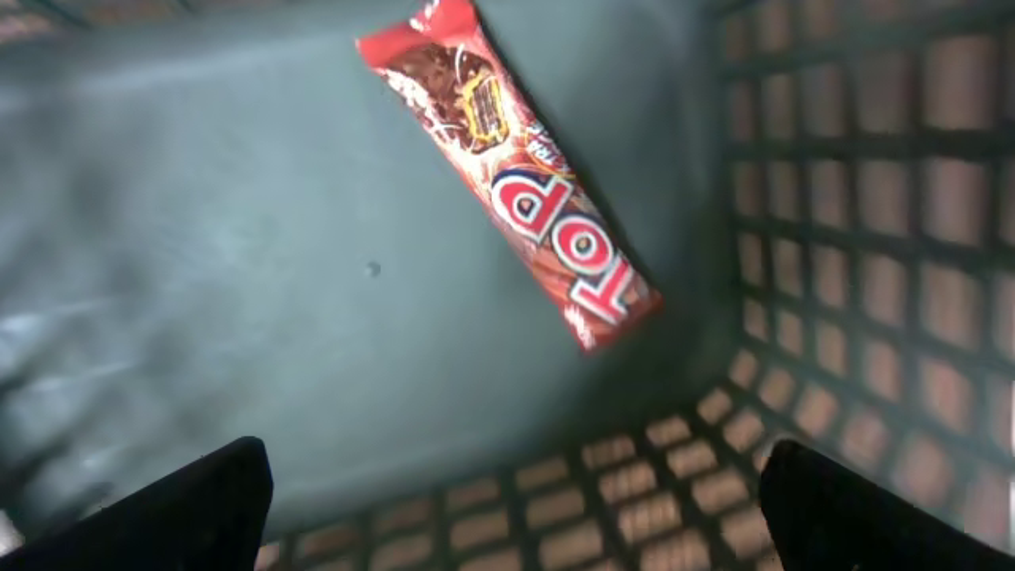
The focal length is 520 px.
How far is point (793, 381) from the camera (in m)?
0.233
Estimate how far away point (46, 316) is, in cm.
22.3
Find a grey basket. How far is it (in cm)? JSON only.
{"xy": [888, 238], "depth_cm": 19.9}
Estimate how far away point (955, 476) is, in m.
0.170
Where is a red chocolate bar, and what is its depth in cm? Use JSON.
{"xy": [516, 167], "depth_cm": 23.1}
